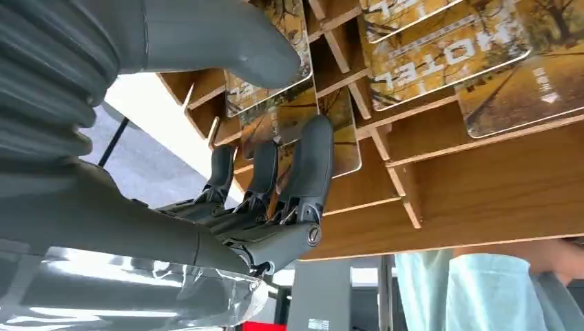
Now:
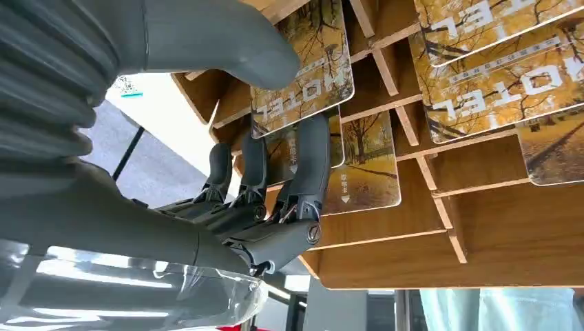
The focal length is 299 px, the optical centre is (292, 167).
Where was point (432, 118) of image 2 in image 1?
[374, 89]
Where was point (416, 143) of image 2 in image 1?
[368, 115]
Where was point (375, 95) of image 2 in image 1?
[331, 74]
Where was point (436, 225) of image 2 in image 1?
[392, 194]
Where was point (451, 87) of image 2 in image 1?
[390, 61]
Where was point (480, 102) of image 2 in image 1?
[412, 72]
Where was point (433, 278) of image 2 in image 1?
[392, 244]
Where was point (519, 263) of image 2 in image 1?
[465, 226]
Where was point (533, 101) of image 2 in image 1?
[453, 69]
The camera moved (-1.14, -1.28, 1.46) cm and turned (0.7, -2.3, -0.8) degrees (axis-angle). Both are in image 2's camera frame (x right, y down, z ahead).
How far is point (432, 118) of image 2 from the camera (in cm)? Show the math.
Same point in image 1: (374, 89)
Lens distortion: small
With the camera's turn undone = (374, 89) rotated by (-0.7, 2.3, 0.8) degrees = (388, 93)
Shift in x = 388 − 432 = -44 px
Pixels from centre = 388 − 292 = 96 px
Depth = (focal length × move right − pixels from centre × move ahead) ÷ shift = (299 × (-1.14) − 96 × 1.46) ÷ (-44) = (-340.86 − 140.16) ÷ (-44) = -481.02 ÷ (-44) = 10.9 cm
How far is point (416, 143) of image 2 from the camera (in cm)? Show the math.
Same point in image 1: (368, 115)
Lens distortion: small
With the camera's turn undone = (368, 115) rotated by (-0.7, 2.3, 0.8) degrees = (381, 119)
Shift in x = 381 − 416 = -35 px
Pixels from centre = 381 − 292 = 89 px
Depth = (focal length × move right − pixels from centre × move ahead) ÷ shift = (299 × (-1.14) − 89 × 1.46) ÷ (-35) = (-340.86 − 129.94) ÷ (-35) = -470.8 ÷ (-35) = 13.5 cm
